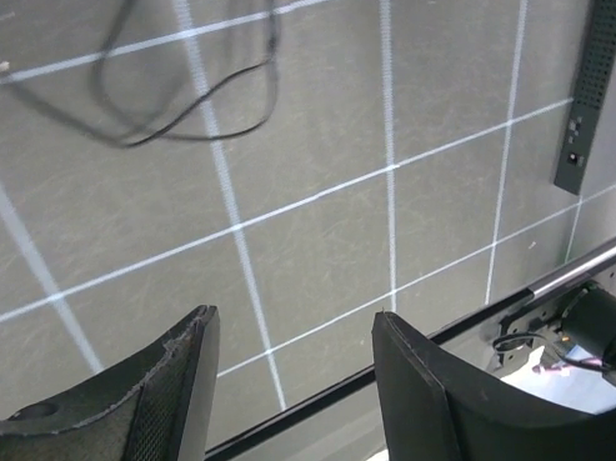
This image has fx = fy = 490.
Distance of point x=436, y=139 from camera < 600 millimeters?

Yes.

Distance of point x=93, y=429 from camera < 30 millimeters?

No.

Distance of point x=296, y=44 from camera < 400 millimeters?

Yes.

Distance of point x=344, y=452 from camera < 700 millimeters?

Yes.

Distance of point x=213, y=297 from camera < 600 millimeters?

Yes.

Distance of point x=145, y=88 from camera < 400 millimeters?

Yes.

